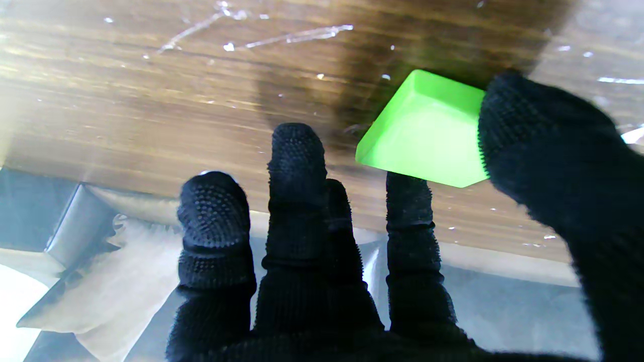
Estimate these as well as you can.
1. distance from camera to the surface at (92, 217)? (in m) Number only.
0.395
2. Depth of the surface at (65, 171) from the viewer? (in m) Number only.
0.300
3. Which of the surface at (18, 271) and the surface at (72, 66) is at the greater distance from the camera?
surface at (18, 271)
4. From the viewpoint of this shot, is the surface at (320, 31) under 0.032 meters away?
no
